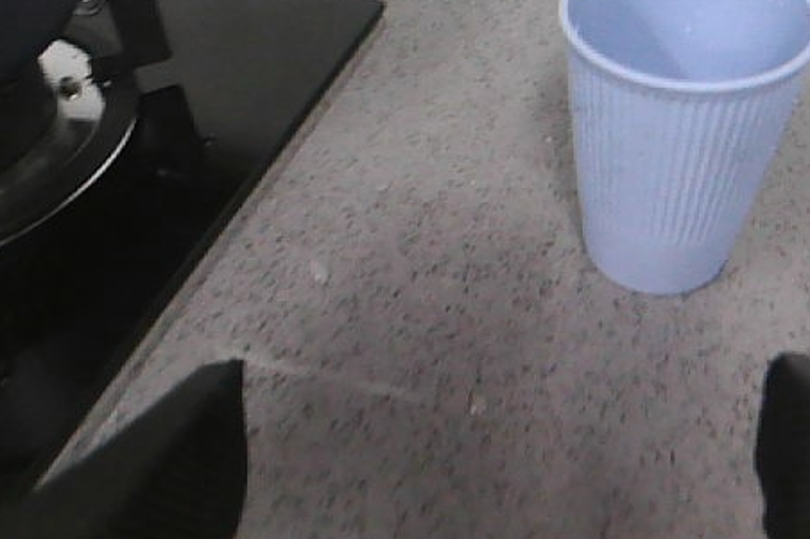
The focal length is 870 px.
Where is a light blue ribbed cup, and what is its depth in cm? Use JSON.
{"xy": [694, 42], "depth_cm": 31.3}
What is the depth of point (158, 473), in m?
0.086
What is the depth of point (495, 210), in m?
0.367
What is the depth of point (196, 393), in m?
0.101
